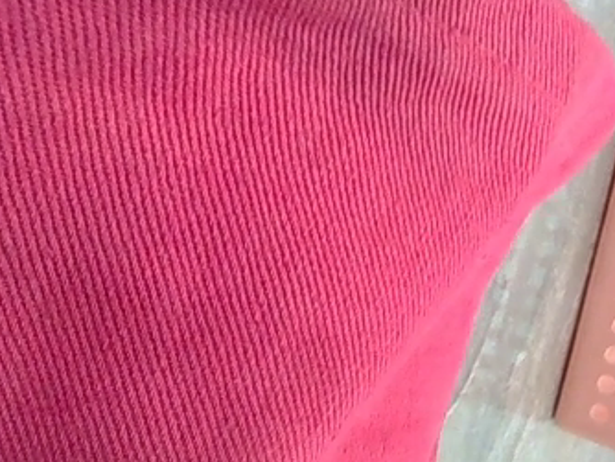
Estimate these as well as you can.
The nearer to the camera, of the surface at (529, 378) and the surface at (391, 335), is the surface at (391, 335).
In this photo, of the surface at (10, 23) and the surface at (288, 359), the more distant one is the surface at (288, 359).
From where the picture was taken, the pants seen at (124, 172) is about 3.7 in away.
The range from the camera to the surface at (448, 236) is 5.1 in.
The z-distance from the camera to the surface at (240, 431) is 4.2 in.
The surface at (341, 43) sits 4.3 in from the camera.
